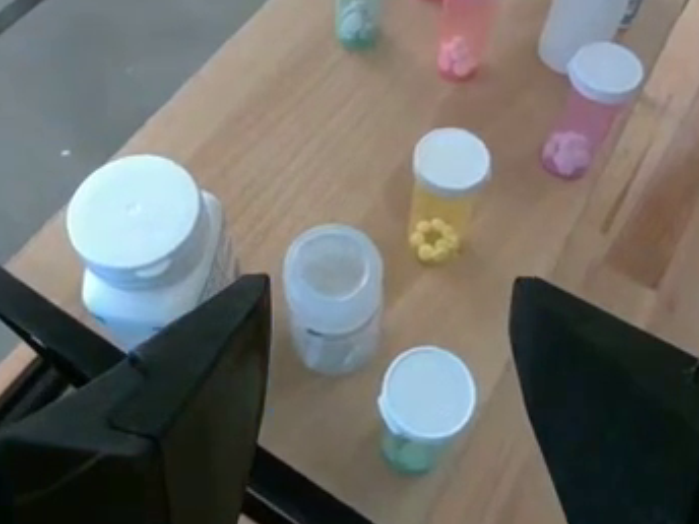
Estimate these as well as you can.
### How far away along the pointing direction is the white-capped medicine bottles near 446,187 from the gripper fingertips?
Roughly 11.4 centimeters ahead of the tips.

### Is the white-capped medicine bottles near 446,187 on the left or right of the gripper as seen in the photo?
Right, I think.

